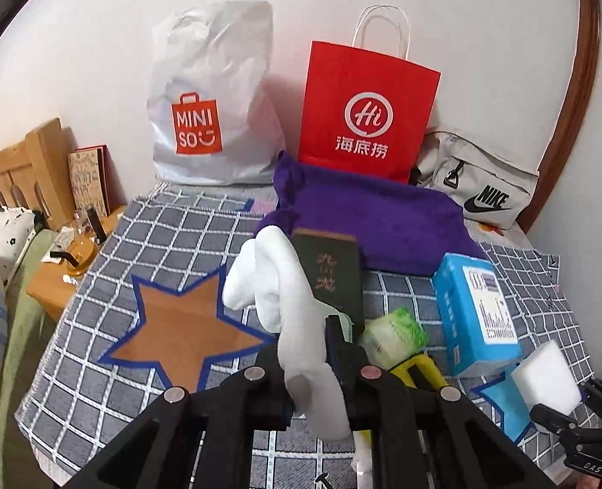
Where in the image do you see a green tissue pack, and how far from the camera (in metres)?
(393, 338), 0.231 metres

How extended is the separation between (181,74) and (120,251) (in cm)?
27.0

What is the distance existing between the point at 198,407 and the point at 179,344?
20.7 cm

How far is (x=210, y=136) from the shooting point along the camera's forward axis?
36.0 centimetres

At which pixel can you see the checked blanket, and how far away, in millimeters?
[166, 238], 346 millimeters

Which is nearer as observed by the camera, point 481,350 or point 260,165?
point 481,350

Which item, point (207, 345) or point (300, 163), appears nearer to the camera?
point (207, 345)

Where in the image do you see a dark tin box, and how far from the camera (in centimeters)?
[329,272], 25.6 centimeters

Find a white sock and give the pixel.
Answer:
(281, 298)

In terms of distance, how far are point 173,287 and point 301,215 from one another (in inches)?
8.88

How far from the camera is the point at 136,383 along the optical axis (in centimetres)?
19.5

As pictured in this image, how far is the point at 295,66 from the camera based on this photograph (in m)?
0.44

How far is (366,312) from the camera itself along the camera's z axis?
11.74 inches

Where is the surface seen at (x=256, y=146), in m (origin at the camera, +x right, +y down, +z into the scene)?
(-0.074, -0.159, 0.399)

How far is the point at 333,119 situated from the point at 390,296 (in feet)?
1.01

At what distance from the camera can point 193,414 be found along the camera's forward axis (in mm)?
60

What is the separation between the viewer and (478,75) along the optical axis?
40.2cm

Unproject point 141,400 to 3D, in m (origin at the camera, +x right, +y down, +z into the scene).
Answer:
(-0.157, 0.149, 0.184)

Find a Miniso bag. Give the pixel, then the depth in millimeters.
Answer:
(213, 103), 320 millimeters

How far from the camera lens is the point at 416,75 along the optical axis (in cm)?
34.4

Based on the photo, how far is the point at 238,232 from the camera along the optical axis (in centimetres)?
36.9

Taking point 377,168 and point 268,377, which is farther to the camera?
point 377,168

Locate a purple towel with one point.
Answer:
(378, 226)
